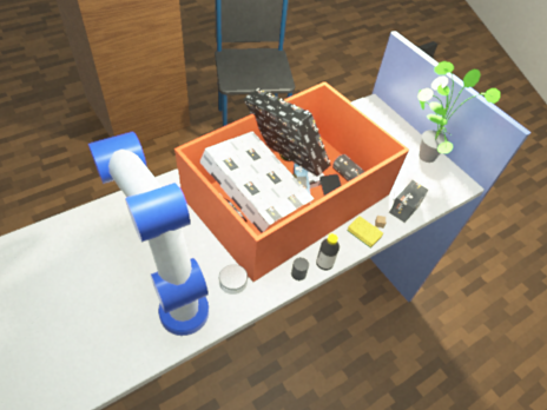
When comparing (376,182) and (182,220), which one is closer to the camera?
(182,220)

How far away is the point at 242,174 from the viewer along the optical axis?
4.080ft

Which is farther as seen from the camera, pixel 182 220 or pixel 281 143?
pixel 281 143

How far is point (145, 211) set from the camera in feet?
3.08

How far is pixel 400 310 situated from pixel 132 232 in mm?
1469

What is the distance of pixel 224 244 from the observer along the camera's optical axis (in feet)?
4.47

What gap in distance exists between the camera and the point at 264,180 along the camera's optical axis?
4.156ft

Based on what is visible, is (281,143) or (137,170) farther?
(281,143)

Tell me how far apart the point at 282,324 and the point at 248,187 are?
45.21 inches

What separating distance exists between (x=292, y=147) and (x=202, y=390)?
1.21 m

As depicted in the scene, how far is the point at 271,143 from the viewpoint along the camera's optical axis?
149.0 cm

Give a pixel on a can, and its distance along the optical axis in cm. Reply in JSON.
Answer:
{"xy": [347, 167], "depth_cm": 155.4}

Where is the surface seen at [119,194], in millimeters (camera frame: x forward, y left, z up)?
(1481, 506, 32)

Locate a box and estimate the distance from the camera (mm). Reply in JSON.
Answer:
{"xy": [289, 131], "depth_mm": 1289}

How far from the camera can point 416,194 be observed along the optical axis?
147.0 centimetres

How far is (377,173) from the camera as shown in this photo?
1.37 meters

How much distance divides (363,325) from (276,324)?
434mm

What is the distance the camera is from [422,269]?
2.11 metres

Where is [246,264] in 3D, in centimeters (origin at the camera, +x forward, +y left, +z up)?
(128.4, 7.6, -17.1)
